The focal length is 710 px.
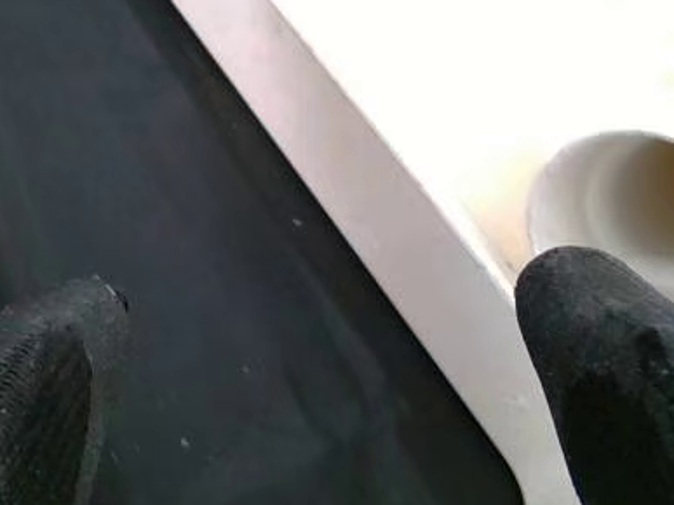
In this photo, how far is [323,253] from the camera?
0.21 m

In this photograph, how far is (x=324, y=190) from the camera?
21.0 centimetres

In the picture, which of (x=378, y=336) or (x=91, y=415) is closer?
(x=91, y=415)

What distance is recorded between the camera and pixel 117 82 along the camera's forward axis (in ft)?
0.69

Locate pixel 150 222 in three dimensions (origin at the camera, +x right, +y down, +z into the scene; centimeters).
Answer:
(-5.1, -0.8, 18.9)

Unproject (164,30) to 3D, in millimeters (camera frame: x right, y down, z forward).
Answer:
(-58, -75, 231)

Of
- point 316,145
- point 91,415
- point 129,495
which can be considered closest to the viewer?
point 91,415

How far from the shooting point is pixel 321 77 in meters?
0.20

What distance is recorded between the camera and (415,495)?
0.18 meters

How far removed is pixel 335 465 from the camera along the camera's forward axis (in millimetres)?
173

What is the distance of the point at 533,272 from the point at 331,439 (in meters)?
0.09

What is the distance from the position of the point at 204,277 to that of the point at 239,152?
0.05m

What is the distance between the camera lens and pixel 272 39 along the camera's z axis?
20.5cm

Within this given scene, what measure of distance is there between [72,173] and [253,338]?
68 millimetres

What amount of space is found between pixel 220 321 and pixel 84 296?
0.305 feet

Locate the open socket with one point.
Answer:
(641, 204)

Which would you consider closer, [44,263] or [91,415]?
[91,415]

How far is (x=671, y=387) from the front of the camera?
0.230 ft
